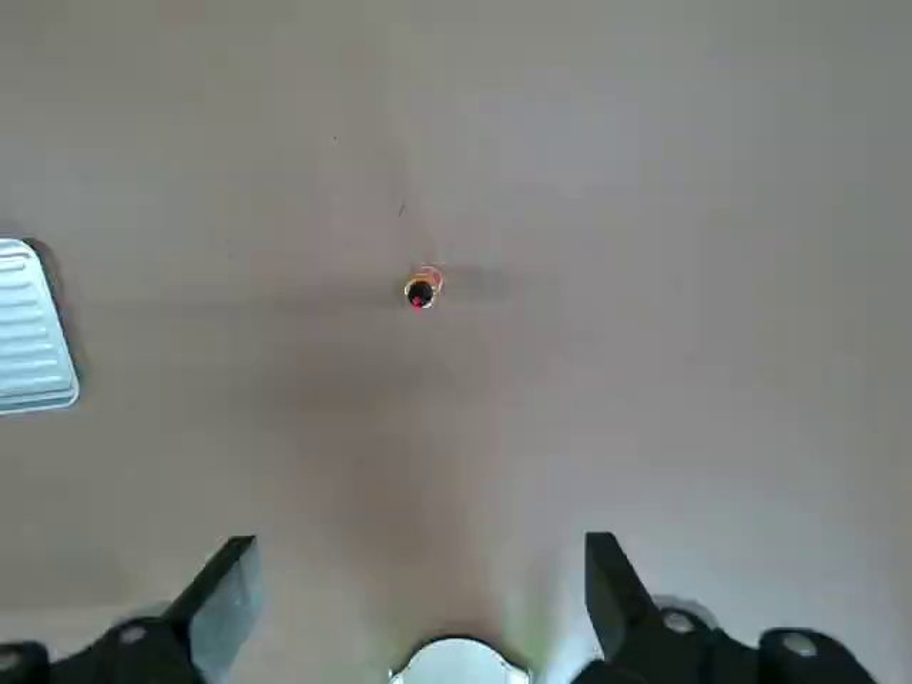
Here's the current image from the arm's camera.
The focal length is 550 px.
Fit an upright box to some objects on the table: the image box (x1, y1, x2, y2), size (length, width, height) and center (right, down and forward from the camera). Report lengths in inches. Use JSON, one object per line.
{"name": "small orange battery", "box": [405, 265, 443, 309], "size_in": [1.3, 1.2, 3.4], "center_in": [-1.2, -2.3, 22.4]}

